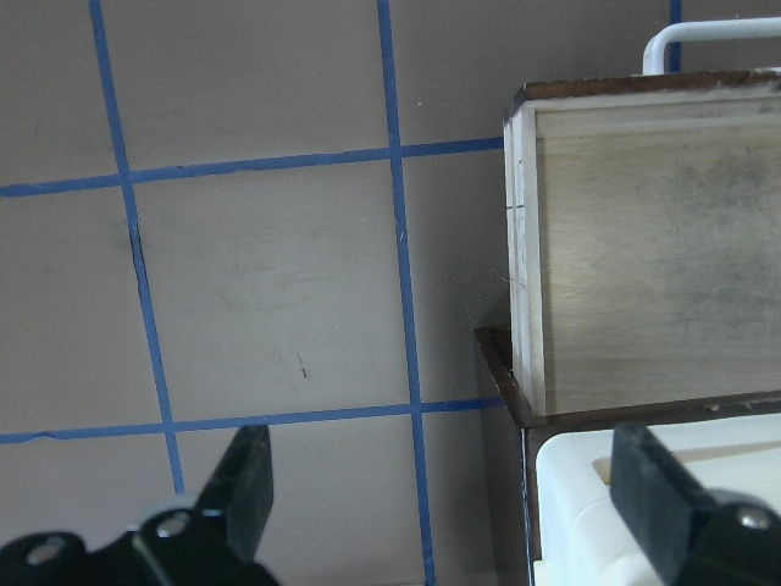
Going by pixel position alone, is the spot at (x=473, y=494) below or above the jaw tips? below
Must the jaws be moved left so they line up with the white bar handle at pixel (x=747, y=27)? no
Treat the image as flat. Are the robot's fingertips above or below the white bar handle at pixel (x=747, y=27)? below
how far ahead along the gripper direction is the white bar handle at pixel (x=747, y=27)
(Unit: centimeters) 22.0
